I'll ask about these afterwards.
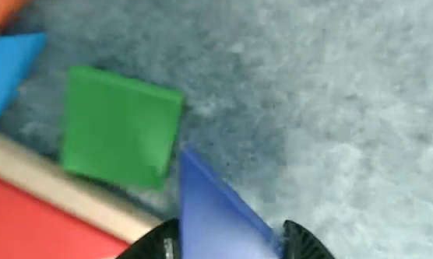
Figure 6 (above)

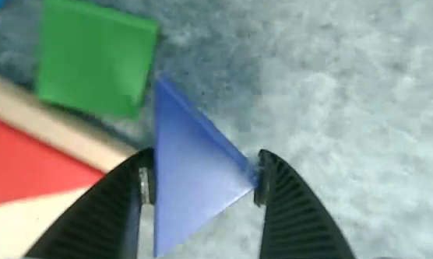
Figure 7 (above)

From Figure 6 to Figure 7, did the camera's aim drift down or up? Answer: down
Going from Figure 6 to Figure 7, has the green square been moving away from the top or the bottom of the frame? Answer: the bottom
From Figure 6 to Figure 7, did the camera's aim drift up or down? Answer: down
